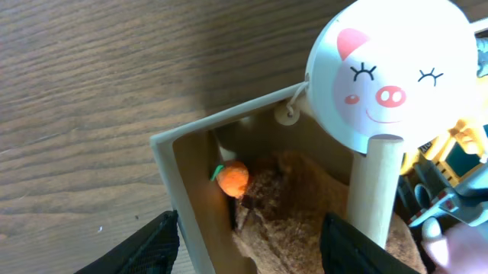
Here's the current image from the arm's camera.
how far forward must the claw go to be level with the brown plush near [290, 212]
Roughly 0.023 m.
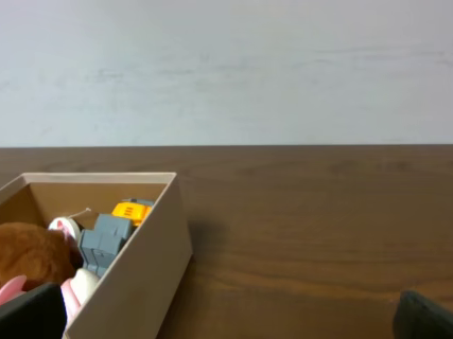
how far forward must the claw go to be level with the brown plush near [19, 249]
Roughly 0.167 m.
